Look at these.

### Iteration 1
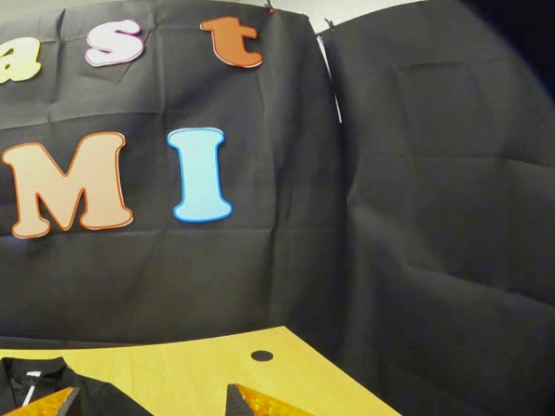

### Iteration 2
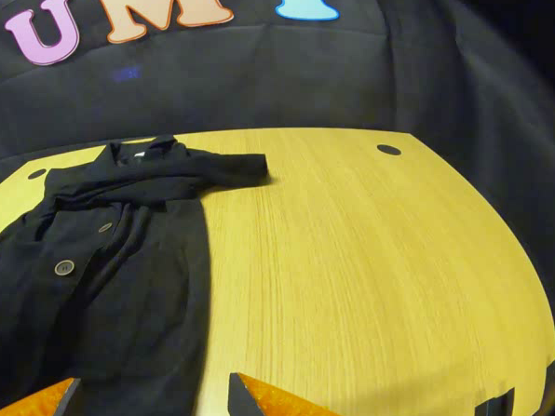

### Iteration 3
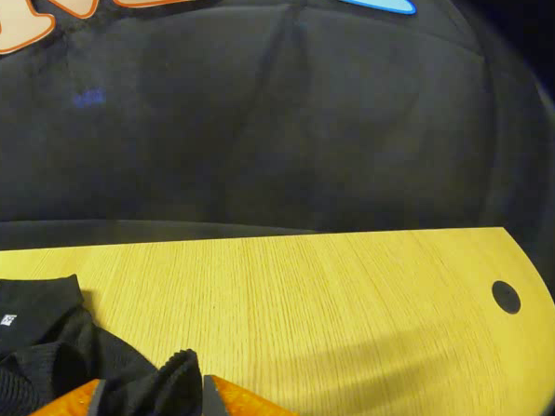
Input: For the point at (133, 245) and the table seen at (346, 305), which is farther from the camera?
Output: The point at (133, 245).
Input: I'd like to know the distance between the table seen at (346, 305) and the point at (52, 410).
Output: The distance is about 21.7 centimetres.
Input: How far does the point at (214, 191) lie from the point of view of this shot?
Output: Estimated at 42.0 centimetres.
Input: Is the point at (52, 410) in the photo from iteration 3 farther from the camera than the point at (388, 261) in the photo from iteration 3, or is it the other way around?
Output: The more distant is the point at (388, 261) in the photo from iteration 3.
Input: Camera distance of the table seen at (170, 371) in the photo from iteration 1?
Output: It's about 50.4 centimetres away.
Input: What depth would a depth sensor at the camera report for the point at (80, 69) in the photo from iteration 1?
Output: It's about 72.8 centimetres away.
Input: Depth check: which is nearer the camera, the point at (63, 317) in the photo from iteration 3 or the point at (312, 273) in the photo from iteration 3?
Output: That's the point at (63, 317) in the photo from iteration 3.
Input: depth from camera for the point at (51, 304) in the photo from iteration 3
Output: Close to 18.8 centimetres.
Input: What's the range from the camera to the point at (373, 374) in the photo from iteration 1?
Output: Approximately 86.2 centimetres.
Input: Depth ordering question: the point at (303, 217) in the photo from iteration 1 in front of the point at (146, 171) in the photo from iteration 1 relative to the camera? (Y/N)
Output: N
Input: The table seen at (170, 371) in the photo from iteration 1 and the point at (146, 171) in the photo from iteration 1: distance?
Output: Just about 57.4 centimetres.
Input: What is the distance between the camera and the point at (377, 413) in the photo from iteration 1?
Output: Looks like 41.4 centimetres.
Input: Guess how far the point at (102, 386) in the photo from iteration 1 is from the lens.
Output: Roughly 38.5 centimetres from the viewpoint.
